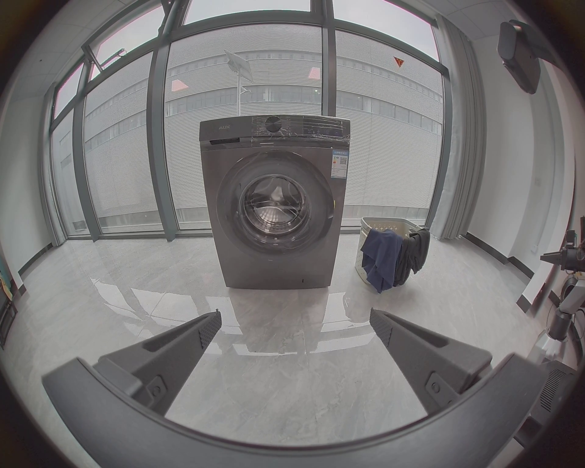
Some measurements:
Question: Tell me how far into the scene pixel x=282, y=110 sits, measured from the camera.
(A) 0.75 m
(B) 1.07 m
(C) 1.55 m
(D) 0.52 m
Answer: B

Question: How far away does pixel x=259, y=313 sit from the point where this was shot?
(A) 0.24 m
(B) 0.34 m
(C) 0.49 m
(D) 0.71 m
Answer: D

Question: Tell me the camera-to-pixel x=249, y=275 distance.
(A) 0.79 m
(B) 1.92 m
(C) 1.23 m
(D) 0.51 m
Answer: A

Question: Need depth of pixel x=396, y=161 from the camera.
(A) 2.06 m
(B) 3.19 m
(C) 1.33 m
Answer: C

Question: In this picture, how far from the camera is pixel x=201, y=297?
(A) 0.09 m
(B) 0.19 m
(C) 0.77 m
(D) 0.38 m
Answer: C

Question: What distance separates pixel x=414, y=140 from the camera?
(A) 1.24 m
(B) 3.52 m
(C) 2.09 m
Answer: A

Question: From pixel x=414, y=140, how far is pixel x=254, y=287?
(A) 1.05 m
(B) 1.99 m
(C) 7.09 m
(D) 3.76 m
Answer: B

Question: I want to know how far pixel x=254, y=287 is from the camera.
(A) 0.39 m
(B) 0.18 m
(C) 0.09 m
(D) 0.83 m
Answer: D

